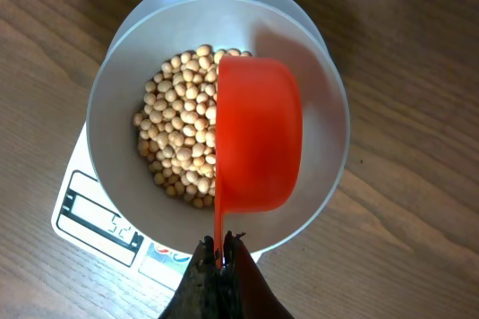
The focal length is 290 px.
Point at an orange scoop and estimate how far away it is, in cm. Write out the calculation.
Position in the image: (260, 111)
Edges: (217, 153), (300, 154)
Size in pixels = √((300 - 217)² + (154 - 153)²) = 83 px
True size ≈ 2.9 cm
Depth = focal length × true size / size in pixels = 290 × 2.9 / 83 = 10.1 cm
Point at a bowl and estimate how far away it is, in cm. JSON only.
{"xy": [243, 25], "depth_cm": 13.9}
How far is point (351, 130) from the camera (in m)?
0.204
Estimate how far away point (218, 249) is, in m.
0.087
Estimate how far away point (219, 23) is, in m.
0.140
